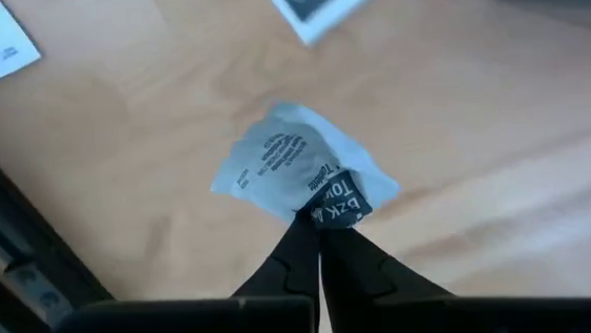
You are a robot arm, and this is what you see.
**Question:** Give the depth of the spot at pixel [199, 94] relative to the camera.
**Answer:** roughly 17.1 cm

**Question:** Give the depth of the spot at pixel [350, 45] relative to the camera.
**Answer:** roughly 16.9 cm

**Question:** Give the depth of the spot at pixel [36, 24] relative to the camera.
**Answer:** roughly 14.6 cm

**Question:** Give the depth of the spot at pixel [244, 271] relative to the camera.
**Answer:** roughly 23.0 cm

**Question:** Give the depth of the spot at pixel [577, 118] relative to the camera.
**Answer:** roughly 20.6 cm

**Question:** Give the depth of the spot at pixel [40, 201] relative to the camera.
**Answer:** roughly 18.7 cm

